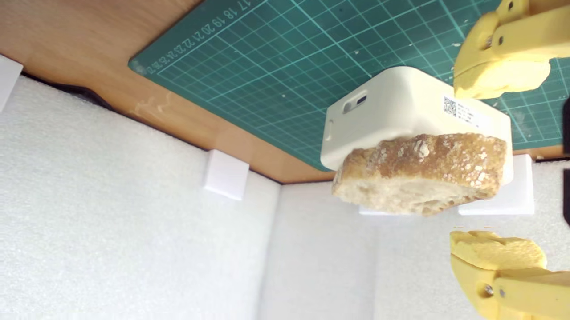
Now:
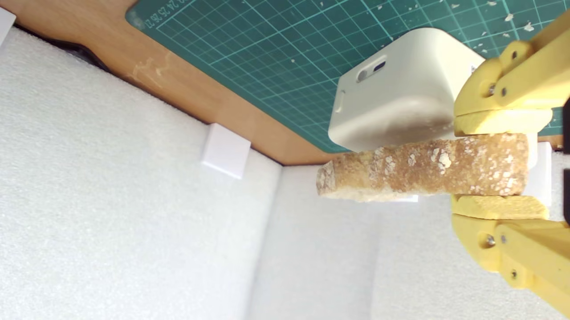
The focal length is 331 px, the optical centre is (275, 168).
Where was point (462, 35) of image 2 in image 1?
[432, 70]
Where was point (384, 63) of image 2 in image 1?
[365, 97]
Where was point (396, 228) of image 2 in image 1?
[392, 240]
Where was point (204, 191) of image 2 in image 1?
[207, 214]
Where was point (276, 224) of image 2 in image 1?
[278, 241]
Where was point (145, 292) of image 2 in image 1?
[156, 316]
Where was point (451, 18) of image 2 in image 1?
[421, 58]
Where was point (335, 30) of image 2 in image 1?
[319, 71]
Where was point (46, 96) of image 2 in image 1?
[55, 137]
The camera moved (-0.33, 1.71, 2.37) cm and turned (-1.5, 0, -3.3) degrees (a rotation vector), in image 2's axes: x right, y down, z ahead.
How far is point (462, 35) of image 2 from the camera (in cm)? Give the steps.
In image 1: (432, 70)
Lens distortion: small
Without the rotation = (432, 70) rotated by (1.5, 0, 3.3) degrees = (439, 70)
Disparity in y = 70 − 35 = 35 px
Pixels from centre = 70 − 168 = -98 px
Depth = (focal length × move down − pixels from centre × move ahead) / disparity = (331 × 1.71 − (-98) × 2.37) / 35 = (566.01 − (-232.26)) / 35 = 798.27 / 35 = 22.8 cm
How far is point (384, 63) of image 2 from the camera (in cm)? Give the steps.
In image 1: (365, 97)
Lens distortion: small
Without the rotation = (365, 97) rotated by (1.5, 0, 3.3) degrees = (370, 93)
Disparity in y = 93 − 63 = 30 px
Pixels from centre = 93 − 168 = -75 px
Depth = (focal length × move down − pixels from centre × move ahead) / disparity = (331 × 1.71 − (-75) × 2.37) / 30 = (566.01 − (-177.75)) / 30 = 743.76 / 30 = 24.8 cm
